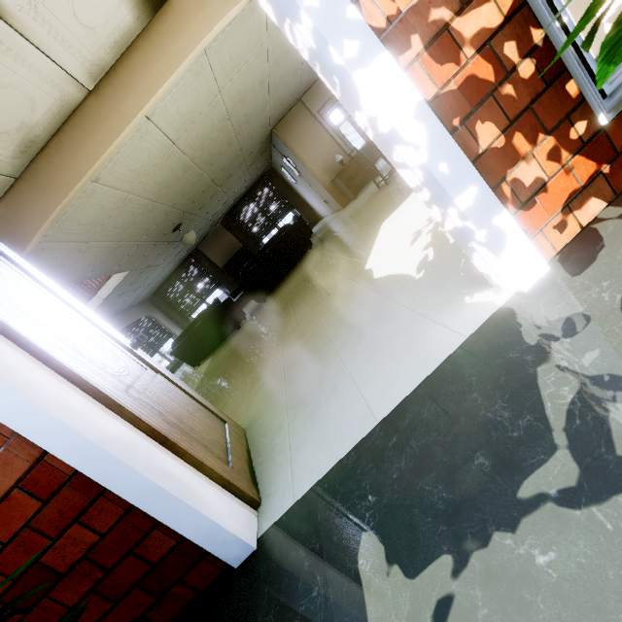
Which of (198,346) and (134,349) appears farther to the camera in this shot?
(198,346)

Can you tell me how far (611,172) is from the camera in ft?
3.83

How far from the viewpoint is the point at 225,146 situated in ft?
21.1

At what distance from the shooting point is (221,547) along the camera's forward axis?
1281mm

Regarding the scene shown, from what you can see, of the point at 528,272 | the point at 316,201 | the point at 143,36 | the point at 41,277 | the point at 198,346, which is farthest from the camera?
the point at 316,201

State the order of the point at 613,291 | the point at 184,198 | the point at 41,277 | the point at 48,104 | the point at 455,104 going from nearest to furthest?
1. the point at 613,291
2. the point at 455,104
3. the point at 41,277
4. the point at 48,104
5. the point at 184,198

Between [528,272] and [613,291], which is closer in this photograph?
[613,291]

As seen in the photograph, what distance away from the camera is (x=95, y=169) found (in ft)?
9.35

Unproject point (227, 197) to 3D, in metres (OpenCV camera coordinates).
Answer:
(-2.73, -3.72, 10.22)

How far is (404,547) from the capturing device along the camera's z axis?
2.78 ft

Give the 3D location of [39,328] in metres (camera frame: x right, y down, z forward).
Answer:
(-1.25, 0.08, 1.44)

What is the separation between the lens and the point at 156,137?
162 inches

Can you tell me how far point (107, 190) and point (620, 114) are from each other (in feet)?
16.2

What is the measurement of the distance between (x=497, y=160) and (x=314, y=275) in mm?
3771

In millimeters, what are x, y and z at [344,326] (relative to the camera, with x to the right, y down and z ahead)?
(254, 114, 2352)

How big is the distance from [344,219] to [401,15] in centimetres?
619

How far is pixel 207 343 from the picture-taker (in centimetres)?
723

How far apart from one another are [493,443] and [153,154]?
511 cm

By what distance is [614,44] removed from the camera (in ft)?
1.86

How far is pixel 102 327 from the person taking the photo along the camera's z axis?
1.98m

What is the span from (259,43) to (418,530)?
5.72 m

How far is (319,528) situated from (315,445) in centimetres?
41

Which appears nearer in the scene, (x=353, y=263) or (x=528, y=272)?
(x=528, y=272)
